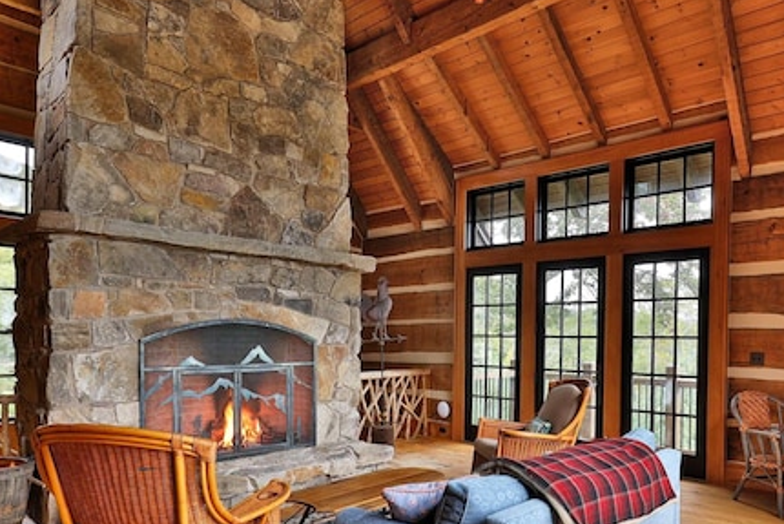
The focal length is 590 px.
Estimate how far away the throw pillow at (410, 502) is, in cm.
231.4
